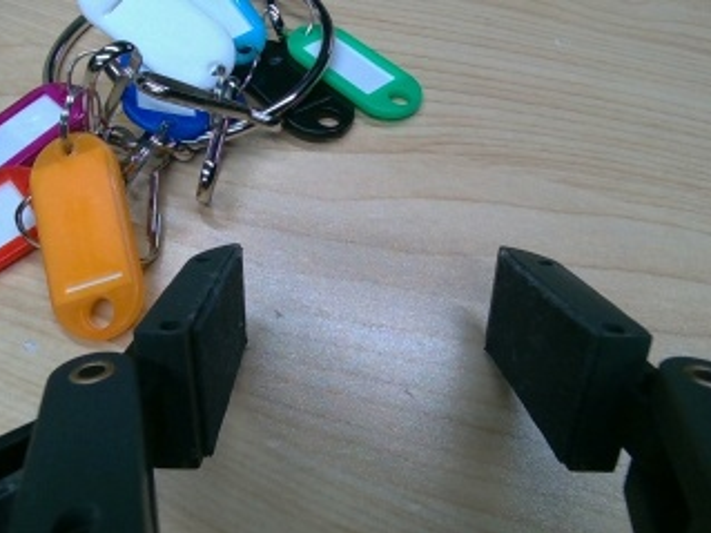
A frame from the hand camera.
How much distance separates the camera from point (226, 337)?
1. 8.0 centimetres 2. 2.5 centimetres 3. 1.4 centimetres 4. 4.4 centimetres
1
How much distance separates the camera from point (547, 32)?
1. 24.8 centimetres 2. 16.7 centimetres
2
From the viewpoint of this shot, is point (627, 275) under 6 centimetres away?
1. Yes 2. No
2
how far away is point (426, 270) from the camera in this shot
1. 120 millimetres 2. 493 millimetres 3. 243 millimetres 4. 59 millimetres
1
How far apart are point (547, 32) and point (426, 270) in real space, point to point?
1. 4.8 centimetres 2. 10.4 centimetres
2
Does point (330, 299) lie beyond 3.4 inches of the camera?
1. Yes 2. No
1
